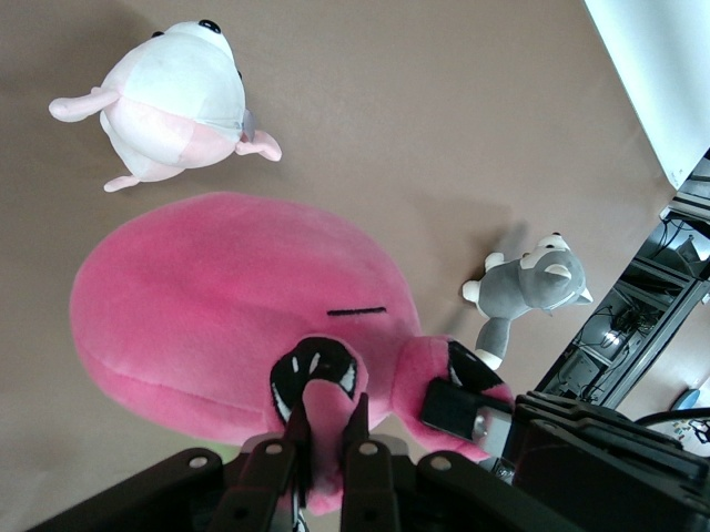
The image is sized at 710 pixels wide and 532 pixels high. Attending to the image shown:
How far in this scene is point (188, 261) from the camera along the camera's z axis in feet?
0.64

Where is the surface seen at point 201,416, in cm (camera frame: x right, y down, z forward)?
(-6.6, 6.1, 17.9)

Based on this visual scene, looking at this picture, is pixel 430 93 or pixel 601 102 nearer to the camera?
pixel 430 93

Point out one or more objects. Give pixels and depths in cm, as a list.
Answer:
- toy [223,299]: 18.9 cm

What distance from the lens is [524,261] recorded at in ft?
2.52

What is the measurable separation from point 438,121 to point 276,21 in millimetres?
265

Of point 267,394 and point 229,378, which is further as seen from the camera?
point 229,378

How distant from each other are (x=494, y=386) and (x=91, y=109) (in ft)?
1.02

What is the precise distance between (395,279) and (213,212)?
9.4 cm

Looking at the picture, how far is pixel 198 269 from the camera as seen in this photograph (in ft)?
0.63

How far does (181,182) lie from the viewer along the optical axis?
0.48 metres

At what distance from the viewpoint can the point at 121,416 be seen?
571 millimetres

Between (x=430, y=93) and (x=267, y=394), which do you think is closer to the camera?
(x=267, y=394)

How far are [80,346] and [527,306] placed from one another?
721 mm

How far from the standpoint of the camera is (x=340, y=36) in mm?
498

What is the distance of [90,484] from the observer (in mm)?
593

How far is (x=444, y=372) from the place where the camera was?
8.03 inches

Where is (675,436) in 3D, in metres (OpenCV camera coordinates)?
(0.260, 0.136, 0.350)
